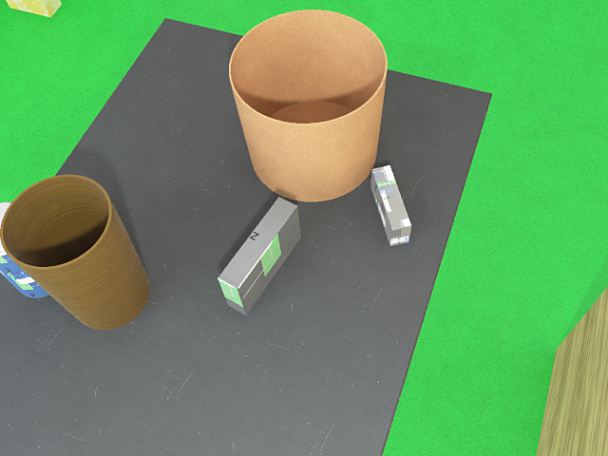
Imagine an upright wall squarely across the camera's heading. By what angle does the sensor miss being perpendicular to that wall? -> around 31 degrees
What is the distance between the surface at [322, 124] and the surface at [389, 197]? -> around 14.1 cm
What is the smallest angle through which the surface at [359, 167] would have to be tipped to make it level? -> around 88 degrees
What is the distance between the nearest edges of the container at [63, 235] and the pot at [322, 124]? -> around 18.1 cm
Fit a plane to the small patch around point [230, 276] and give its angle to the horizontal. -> around 1 degree
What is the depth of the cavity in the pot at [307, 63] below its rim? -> around 15.7 cm
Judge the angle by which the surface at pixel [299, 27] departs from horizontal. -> around 88 degrees
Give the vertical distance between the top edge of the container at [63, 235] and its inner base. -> around 16.7 cm
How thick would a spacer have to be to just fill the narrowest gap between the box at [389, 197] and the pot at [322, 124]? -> around 1.2 cm
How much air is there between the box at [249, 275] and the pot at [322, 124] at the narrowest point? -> around 4.3 cm
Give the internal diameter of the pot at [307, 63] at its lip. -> around 18.0 cm
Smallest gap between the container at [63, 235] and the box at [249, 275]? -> around 9.6 cm
